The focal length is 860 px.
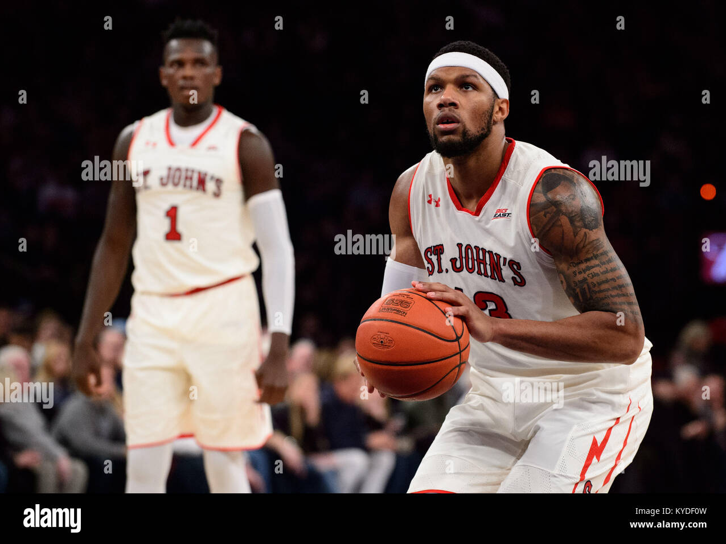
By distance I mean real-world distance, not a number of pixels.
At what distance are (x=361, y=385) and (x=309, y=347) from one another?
0.44m

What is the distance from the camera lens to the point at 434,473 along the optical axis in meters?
2.70

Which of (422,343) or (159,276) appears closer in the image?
(422,343)

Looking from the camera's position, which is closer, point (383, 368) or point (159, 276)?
point (383, 368)

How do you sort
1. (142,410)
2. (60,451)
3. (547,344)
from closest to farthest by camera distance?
(547,344) < (142,410) < (60,451)

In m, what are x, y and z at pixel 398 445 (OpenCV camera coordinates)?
(0.23, 1.13, 5.61)

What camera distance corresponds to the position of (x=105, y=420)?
16.9 ft

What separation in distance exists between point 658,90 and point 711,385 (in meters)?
3.52

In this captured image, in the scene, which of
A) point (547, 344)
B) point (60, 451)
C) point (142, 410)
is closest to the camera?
point (547, 344)

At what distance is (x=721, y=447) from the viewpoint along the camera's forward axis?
6002 mm

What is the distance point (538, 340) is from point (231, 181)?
2190mm

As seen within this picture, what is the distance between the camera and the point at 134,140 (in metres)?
4.33

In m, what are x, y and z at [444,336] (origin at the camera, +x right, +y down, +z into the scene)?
(0.24, 0.19, 2.54)

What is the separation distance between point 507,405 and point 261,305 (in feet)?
16.6

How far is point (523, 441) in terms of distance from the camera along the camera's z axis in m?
2.79

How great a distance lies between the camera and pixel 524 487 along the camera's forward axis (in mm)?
2579

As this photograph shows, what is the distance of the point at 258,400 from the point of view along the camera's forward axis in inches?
160

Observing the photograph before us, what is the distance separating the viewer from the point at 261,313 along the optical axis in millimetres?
7647

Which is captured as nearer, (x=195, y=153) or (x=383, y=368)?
(x=383, y=368)

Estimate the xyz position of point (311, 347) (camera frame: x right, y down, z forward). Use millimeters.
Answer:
(-340, 504, 5716)

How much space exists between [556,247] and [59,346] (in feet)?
13.3

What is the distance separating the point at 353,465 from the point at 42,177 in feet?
13.0

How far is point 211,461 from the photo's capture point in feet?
13.1
